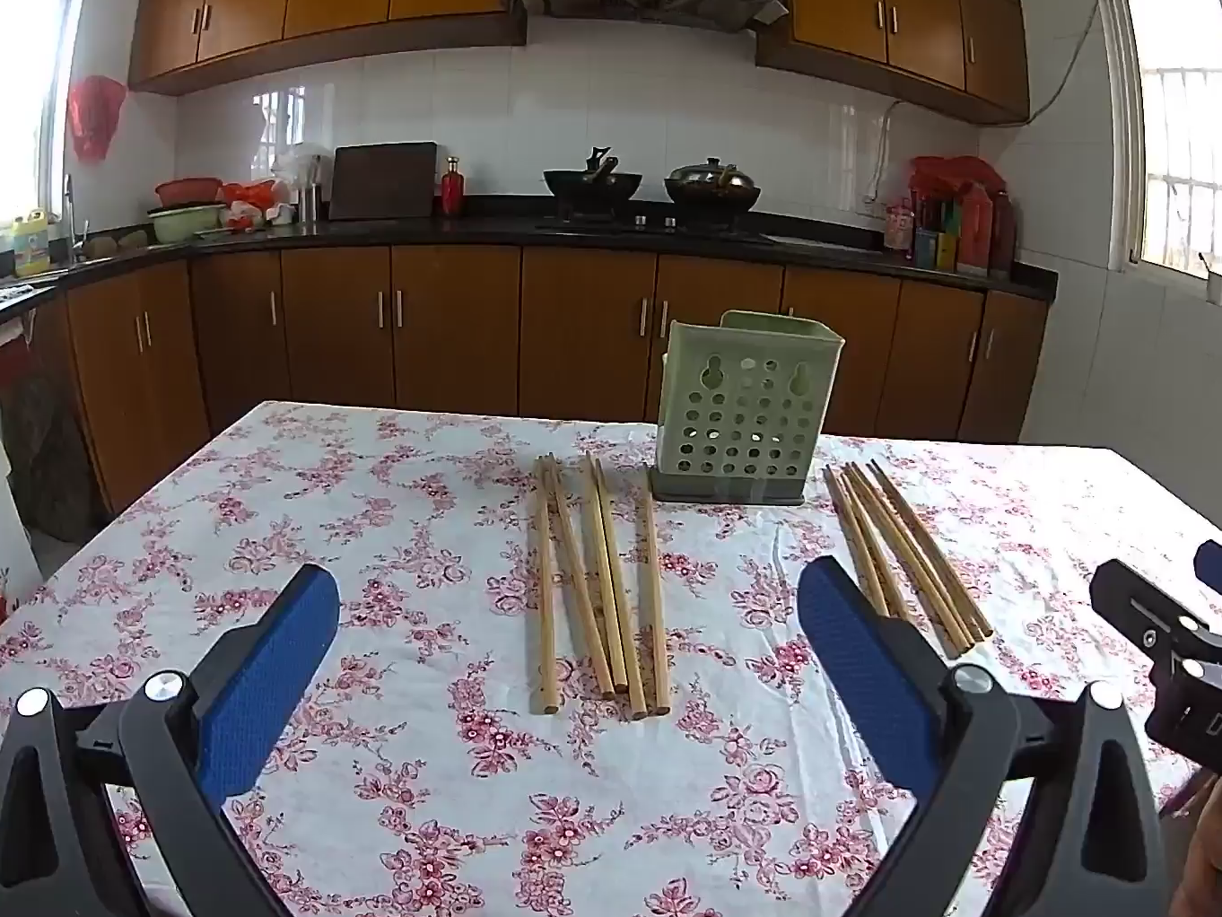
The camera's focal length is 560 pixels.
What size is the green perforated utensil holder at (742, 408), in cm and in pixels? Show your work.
True size ≈ 15.4 cm
Edges: (734, 503), (759, 313)
Size in pixels = √((759 - 734)² + (503 - 313)²) = 192 px
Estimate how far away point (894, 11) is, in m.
1.310
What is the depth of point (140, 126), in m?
1.584
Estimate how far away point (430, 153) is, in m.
1.856
